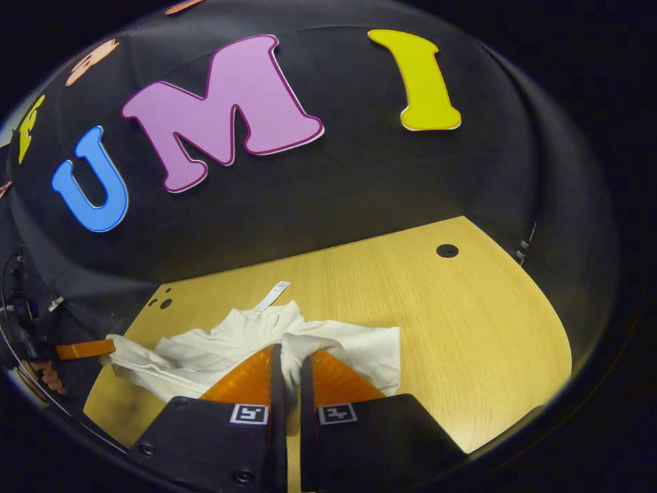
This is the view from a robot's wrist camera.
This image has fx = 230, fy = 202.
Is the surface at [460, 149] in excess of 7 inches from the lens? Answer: Yep.
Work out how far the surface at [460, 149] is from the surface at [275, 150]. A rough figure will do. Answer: ~45 centimeters.
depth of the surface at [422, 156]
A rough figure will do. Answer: ~44 centimeters.
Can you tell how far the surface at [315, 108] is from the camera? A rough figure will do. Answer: ~33 centimeters.
